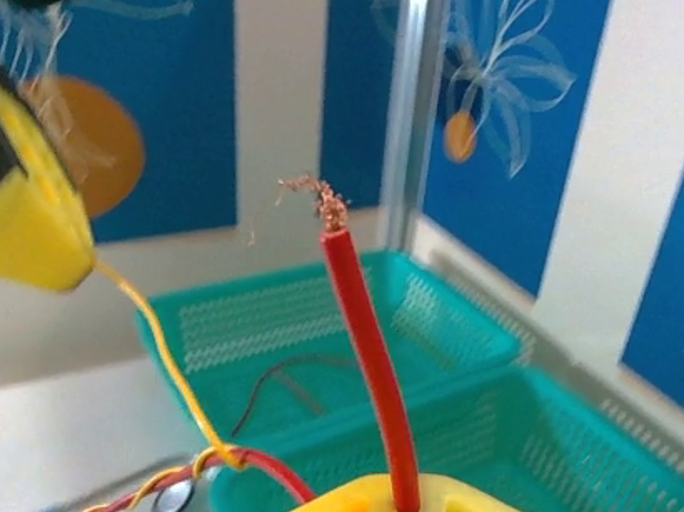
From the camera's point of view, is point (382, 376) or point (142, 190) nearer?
point (382, 376)

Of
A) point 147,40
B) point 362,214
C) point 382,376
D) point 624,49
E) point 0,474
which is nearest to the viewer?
point 382,376

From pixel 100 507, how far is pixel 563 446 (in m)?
0.429

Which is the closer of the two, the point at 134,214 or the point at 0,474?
the point at 0,474

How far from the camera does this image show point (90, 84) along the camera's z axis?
0.698m

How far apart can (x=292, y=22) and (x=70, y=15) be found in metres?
0.231

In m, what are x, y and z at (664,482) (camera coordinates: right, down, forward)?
(0.273, 0.192, 0.525)

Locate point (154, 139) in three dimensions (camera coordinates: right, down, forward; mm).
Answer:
(-206, -129, 751)

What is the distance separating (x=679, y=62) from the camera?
52.7 cm

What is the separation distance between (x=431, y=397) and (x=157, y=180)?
1.324ft

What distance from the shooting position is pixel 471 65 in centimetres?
77.3

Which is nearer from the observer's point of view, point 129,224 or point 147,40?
point 147,40

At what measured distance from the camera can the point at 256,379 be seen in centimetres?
76.9

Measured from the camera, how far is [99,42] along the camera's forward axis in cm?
68.5

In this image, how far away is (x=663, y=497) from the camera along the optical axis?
0.527 m

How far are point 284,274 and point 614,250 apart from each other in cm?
37.5

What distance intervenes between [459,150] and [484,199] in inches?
2.94

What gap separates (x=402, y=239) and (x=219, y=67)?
35.0 centimetres

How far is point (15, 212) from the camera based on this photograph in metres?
0.198

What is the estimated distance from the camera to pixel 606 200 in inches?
24.33

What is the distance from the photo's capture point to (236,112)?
30.68 inches

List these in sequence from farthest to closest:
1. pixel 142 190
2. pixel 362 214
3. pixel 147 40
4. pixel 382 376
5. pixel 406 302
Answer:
1. pixel 362 214
2. pixel 406 302
3. pixel 142 190
4. pixel 147 40
5. pixel 382 376

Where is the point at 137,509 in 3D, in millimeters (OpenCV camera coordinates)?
(-183, 229, 599)
